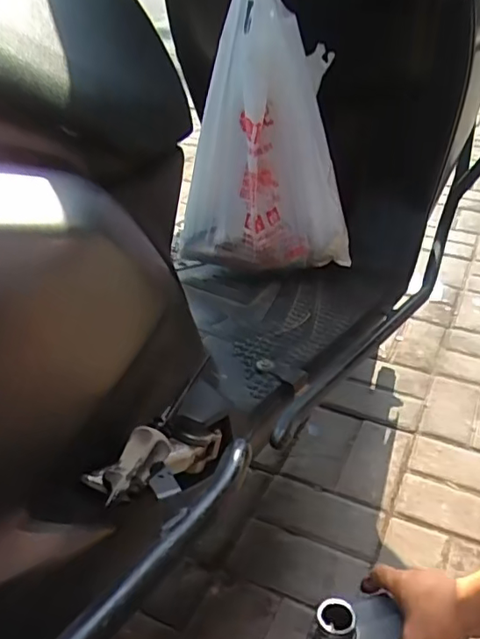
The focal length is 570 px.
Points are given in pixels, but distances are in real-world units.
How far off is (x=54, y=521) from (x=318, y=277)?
0.598 metres

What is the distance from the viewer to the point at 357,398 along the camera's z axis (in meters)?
1.165

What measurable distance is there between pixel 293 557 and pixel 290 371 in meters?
0.359

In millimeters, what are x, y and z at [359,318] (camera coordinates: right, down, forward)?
(175, -1, 823)

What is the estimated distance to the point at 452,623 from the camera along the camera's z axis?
0.502m

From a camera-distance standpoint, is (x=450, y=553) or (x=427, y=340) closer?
(x=450, y=553)

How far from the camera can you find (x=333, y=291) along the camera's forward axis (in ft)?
2.817

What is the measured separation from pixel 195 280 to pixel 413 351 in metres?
0.663

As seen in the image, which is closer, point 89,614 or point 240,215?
point 89,614

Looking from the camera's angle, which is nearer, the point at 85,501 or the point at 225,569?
the point at 85,501

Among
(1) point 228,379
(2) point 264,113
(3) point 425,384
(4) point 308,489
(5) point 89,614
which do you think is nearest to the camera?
(5) point 89,614

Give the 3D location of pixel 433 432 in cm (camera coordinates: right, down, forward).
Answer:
(37.9, 22.1, 108.9)

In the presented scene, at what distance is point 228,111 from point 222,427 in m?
0.451

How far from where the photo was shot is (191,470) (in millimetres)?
469

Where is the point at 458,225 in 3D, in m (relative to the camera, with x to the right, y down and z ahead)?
(0.828, -0.355, 2.121)

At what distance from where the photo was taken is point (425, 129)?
3.095ft

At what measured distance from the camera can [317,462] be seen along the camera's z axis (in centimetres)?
101.9

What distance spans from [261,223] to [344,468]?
46.7 cm

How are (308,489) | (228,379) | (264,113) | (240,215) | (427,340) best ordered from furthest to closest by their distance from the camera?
(427,340) > (308,489) > (240,215) > (264,113) > (228,379)

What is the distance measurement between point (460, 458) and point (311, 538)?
0.347 metres

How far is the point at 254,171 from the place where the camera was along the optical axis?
31.00 inches

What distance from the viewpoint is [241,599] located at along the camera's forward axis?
2.611ft

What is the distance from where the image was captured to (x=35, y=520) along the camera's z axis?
1.128ft
